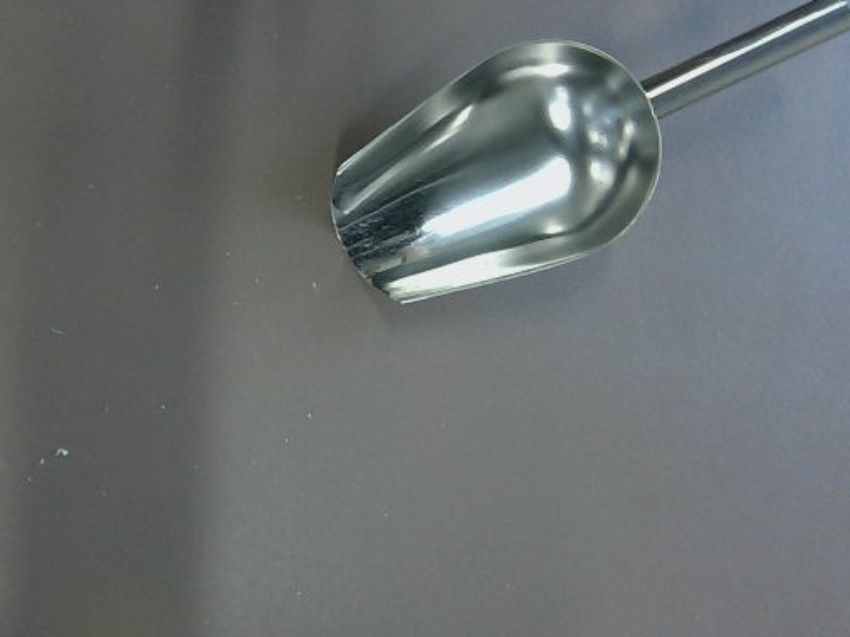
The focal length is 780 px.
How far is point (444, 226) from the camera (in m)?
0.356
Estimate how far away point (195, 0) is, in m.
0.372
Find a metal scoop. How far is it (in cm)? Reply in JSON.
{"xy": [528, 162], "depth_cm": 35.2}
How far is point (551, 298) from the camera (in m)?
0.381
